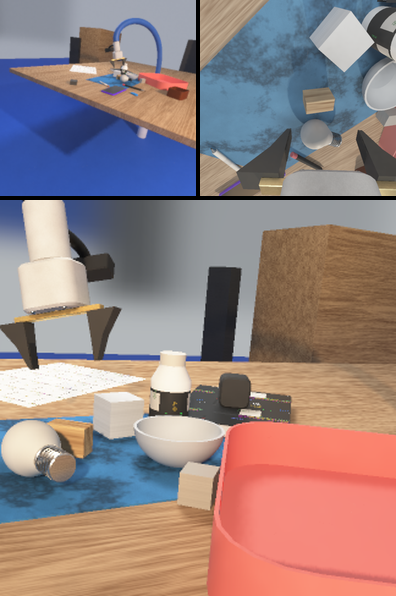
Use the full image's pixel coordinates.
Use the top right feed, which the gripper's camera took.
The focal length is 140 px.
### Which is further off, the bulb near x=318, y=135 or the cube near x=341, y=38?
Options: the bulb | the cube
the bulb

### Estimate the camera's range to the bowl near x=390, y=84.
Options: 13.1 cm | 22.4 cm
22.4 cm

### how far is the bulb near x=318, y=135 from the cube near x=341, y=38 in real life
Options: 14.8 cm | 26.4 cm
14.8 cm

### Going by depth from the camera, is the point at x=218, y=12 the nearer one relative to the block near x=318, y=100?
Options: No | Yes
Yes

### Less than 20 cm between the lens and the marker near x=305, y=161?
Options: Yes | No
No

